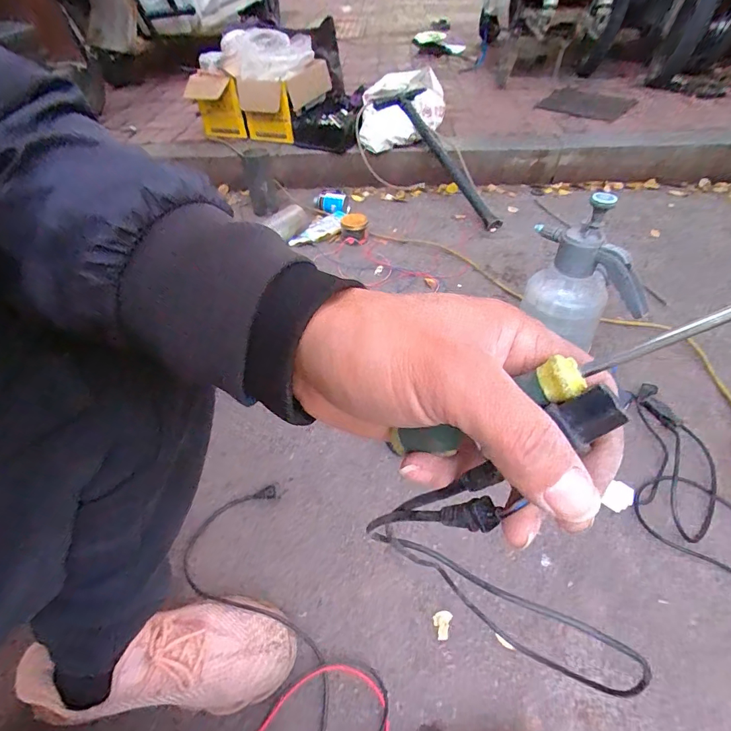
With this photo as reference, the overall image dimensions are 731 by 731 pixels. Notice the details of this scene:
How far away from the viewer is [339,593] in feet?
1.86

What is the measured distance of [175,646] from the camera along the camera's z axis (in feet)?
1.47

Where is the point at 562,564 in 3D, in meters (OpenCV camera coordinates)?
(0.278, 0.281, 0.588)

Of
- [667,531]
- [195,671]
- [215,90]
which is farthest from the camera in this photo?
[215,90]

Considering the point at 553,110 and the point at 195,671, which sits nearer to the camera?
the point at 195,671

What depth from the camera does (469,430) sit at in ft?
0.46

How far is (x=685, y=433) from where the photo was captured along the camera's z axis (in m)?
0.72

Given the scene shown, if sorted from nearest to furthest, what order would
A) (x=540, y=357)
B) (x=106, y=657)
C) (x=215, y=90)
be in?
(x=540, y=357) < (x=106, y=657) < (x=215, y=90)

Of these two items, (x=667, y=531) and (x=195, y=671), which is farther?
(x=667, y=531)

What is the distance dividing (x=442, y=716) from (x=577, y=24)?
2.26 meters

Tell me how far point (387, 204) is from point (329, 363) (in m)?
1.49

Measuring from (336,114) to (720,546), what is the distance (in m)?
1.59

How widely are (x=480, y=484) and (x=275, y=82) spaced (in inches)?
60.43

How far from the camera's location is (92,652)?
0.39 meters

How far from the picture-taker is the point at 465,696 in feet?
1.59

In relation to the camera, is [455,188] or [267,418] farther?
[455,188]

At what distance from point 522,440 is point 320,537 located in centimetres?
56.1

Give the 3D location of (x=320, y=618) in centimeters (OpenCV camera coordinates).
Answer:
(-5.9, 33.1, 54.5)

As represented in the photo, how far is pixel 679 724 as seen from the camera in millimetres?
462

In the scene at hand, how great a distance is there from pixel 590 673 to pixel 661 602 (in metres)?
0.14

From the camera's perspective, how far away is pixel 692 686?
0.48 metres

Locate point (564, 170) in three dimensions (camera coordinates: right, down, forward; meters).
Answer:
(0.725, -0.710, 1.511)

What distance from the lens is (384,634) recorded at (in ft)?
1.74
